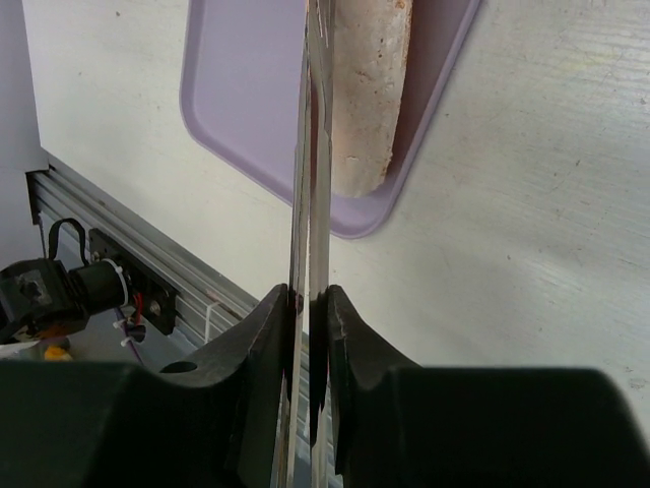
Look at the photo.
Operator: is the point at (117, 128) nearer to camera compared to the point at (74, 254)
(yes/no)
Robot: Yes
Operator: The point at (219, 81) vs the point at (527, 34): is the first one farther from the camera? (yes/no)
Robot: Yes
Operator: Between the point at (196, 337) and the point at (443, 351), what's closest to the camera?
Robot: The point at (443, 351)
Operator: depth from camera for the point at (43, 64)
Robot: Around 53.5 cm
